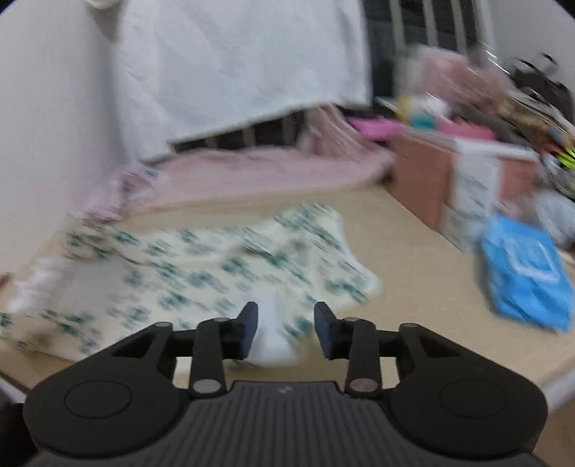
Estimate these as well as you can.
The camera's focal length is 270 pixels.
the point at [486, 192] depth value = 28.3 cm
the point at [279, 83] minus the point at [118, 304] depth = 40.3 cm
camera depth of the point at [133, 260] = 37.4 cm
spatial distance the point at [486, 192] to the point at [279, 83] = 63.6 cm
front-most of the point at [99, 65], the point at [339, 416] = the point at [339, 416]
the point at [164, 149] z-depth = 77.1 cm
